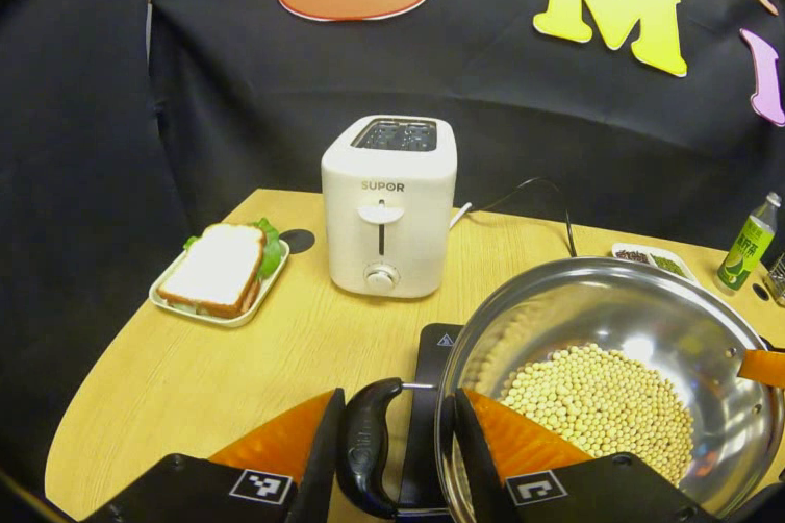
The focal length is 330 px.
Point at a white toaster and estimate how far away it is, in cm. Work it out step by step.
Pixel: (391, 160)
Edges: (324, 201), (452, 210)
Size in the image = sqrt((452 - 324)^2 + (210 - 201)^2) = 128 px
True size: about 11.0 cm
Depth = focal length * true size / size in the image = 330 * 11.0 / 128 = 28.4 cm
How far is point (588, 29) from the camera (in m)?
0.390
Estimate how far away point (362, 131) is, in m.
0.332
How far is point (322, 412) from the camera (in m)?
0.120
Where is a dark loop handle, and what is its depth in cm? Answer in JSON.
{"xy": [363, 431], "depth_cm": 11.1}
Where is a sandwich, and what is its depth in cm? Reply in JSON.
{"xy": [229, 263], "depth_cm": 29.8}
